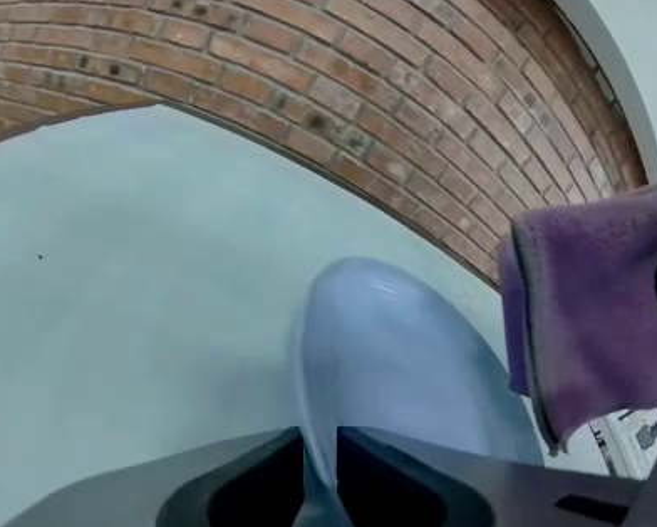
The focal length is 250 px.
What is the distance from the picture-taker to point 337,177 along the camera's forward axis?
0.598 m

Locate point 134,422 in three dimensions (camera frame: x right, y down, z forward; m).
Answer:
(-0.082, 0.064, 0.076)

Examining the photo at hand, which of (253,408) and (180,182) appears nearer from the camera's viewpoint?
(253,408)

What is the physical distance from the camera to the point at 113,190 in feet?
0.567

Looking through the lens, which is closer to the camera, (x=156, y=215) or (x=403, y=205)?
(x=156, y=215)

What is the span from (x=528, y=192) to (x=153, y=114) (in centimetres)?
88.6

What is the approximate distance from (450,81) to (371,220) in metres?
0.381

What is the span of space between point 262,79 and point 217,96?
4.07 inches

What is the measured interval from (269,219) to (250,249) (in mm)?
67

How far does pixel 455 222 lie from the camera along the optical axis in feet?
2.179

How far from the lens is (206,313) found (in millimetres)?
140

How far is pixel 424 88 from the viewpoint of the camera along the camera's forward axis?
492mm

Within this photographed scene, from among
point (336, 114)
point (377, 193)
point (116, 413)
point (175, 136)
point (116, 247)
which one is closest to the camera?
point (116, 413)

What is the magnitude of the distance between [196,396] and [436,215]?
68.2 centimetres

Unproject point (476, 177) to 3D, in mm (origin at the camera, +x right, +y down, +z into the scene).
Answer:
(377, -229, 597)

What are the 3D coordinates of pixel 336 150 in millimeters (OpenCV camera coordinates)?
(18, -258, 564)

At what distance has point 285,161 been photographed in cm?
46.7

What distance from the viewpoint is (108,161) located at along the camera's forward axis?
0.197m

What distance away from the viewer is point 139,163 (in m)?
0.223

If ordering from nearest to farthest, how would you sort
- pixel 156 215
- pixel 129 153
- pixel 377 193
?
pixel 156 215, pixel 129 153, pixel 377 193

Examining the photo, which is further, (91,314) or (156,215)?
(156,215)

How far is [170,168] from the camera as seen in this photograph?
244 mm

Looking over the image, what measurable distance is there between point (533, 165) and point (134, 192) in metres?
0.840
